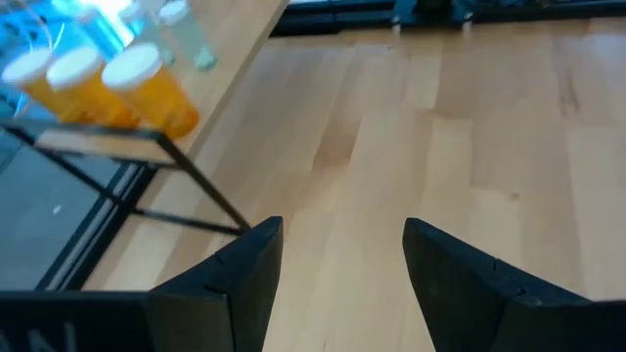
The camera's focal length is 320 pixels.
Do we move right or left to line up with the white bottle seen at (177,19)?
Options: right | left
left
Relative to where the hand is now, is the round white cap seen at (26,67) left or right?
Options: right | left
left
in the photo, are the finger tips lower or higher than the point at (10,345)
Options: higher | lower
higher
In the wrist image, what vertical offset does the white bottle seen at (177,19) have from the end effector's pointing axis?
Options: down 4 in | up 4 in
up 4 in
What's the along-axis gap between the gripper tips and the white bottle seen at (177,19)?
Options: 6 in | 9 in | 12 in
9 in
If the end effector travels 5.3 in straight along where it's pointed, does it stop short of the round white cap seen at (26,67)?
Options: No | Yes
Yes
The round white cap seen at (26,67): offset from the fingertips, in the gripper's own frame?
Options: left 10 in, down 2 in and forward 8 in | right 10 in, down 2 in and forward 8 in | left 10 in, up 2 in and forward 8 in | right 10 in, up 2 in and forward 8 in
left 10 in, up 2 in and forward 8 in
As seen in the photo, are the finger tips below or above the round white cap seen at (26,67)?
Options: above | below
below
